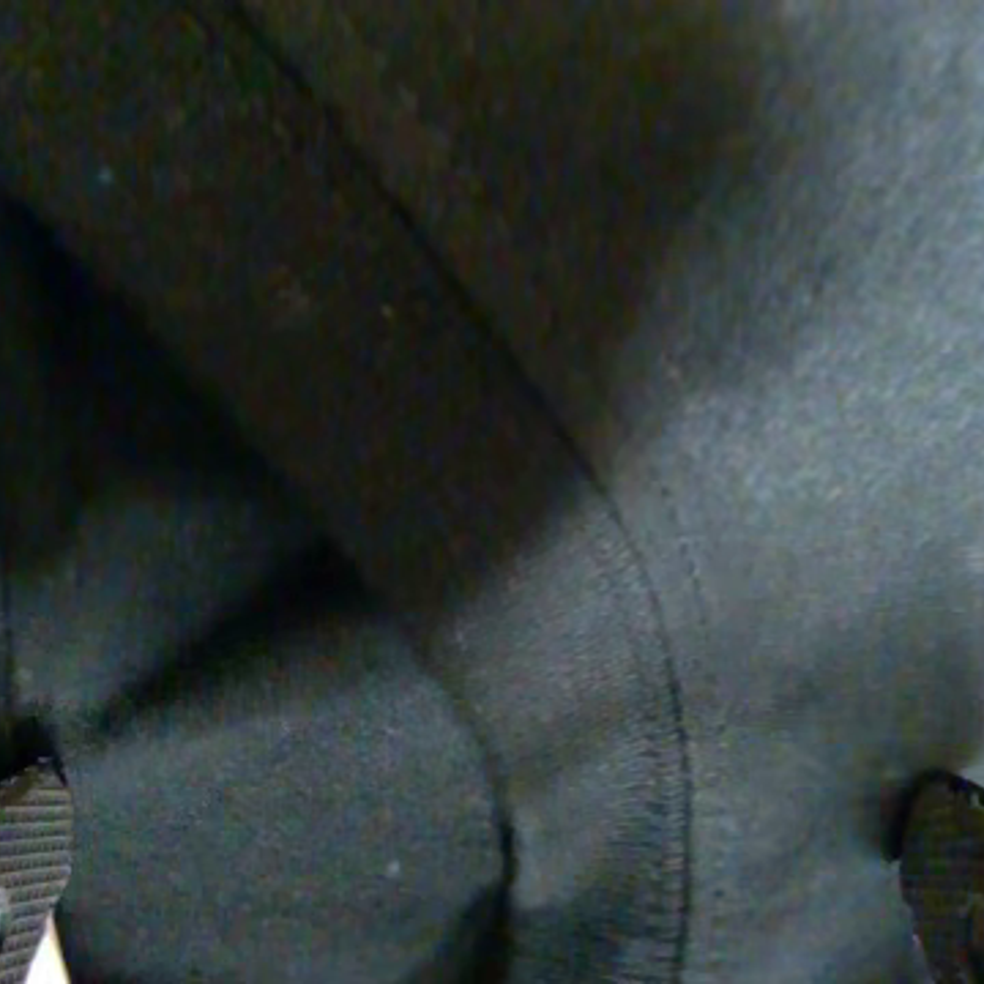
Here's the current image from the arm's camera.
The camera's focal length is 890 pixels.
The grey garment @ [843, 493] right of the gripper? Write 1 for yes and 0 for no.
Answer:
1
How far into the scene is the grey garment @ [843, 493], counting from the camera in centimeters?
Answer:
8.4 cm.
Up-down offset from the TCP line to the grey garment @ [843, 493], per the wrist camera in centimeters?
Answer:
3.5 cm up.
